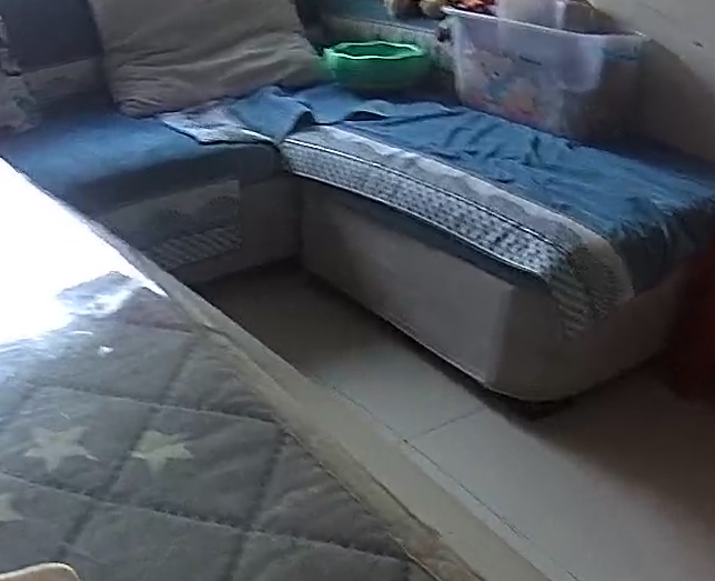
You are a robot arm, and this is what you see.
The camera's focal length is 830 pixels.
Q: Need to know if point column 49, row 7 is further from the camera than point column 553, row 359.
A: Yes.
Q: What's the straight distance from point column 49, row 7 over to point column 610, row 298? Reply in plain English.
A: The direct distance between point column 49, row 7 and point column 610, row 298 works out to 1.57 m.
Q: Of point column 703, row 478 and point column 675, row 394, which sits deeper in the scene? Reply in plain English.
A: Ranking point column 703, row 478 and point column 675, row 394 by depth, the farther comes out as point column 675, row 394.
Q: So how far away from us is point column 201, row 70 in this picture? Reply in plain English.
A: The estimated depth of point column 201, row 70 from the camera is 2.11 m.
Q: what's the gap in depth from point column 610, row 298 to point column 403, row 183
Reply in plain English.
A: From the camera, point column 403, row 183 is more distant than point column 610, row 298 by 0.21 m.
